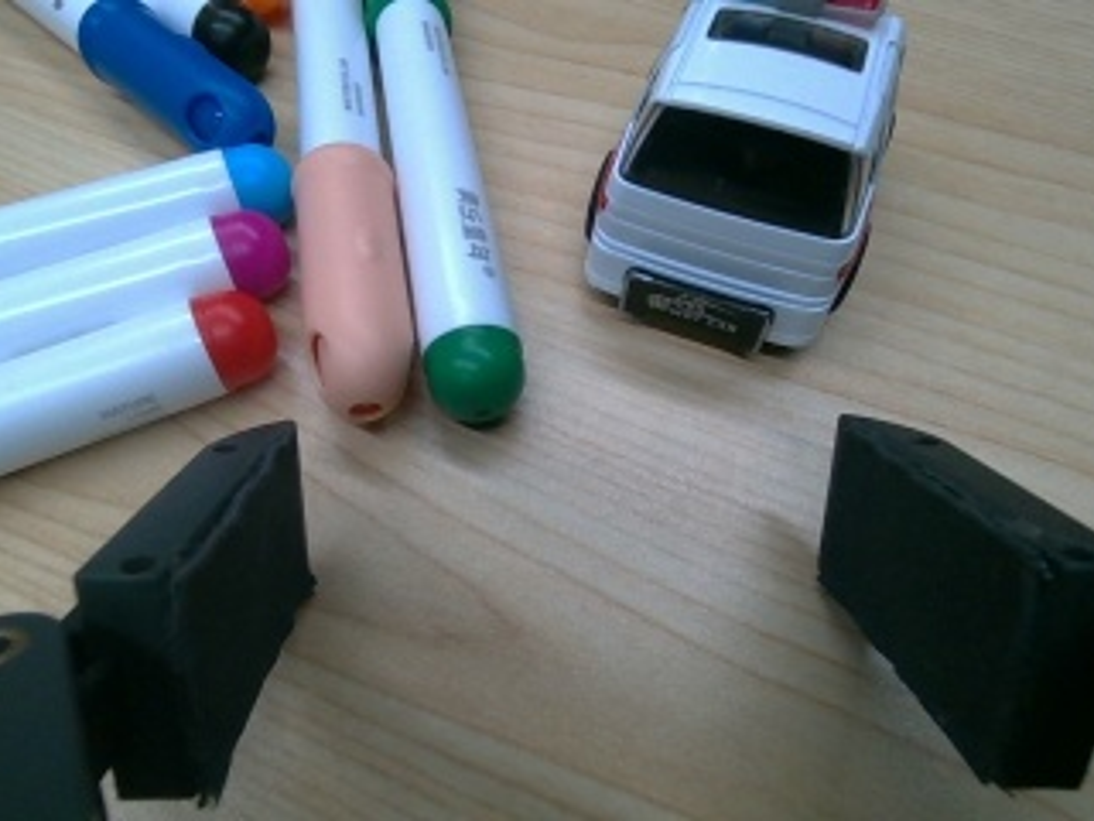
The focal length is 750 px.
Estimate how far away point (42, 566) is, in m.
0.11
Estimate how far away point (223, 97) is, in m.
0.13
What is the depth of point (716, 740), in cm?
9.6
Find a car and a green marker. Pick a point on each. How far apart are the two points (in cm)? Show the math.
Car: pixel (726, 230), depth ≈ 10.9 cm
Green marker: pixel (470, 340), depth ≈ 10.5 cm
Offset across the image ≈ 4.1 cm
Depth offset = 10.9 - 10.5 = 0.4 cm
Distance = √(offset across the image² + depth offset²) = √(4.1² + 0.4²) = 4.1 cm
